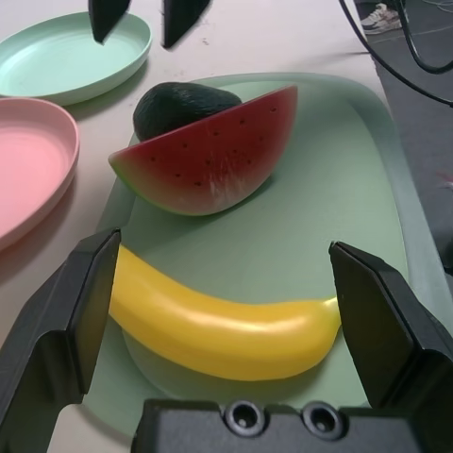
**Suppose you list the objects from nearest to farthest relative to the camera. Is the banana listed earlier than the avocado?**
yes

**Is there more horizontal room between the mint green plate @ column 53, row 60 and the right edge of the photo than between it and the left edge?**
yes

